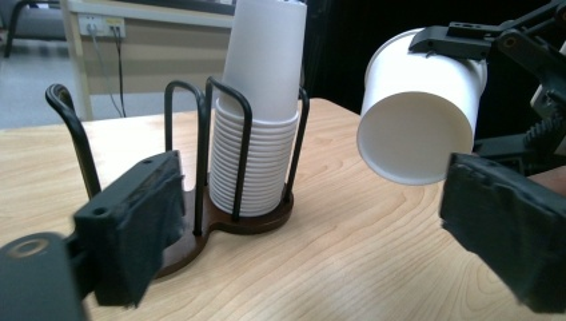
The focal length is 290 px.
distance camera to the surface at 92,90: 133.3 cm.
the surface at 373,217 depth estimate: 33.2 cm.
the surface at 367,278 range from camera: 25.2 cm.
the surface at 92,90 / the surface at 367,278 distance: 150.6 cm.
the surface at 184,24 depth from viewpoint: 144.4 cm.
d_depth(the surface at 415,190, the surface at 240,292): 18.0 cm.
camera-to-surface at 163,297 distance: 20.7 cm.
